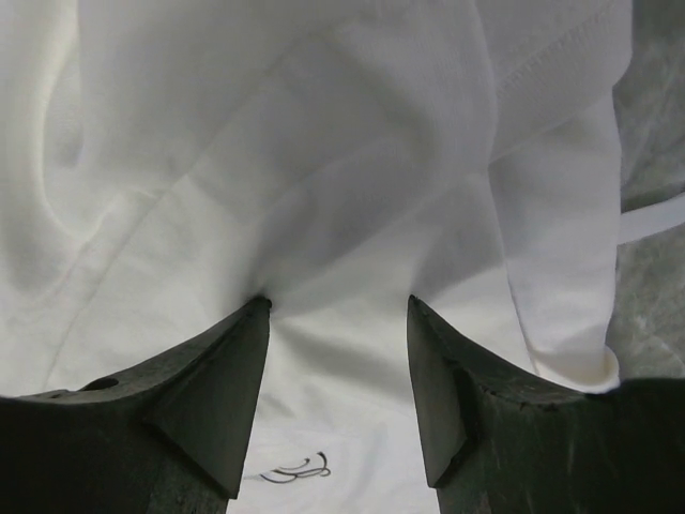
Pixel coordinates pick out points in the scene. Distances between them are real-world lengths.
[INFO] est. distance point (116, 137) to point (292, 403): 0.139 meters
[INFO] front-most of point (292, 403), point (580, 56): point (580, 56)
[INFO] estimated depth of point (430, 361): 0.101 meters
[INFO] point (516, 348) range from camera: 0.170 meters
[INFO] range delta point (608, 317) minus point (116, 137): 0.046 meters
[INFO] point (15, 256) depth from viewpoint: 0.140 meters
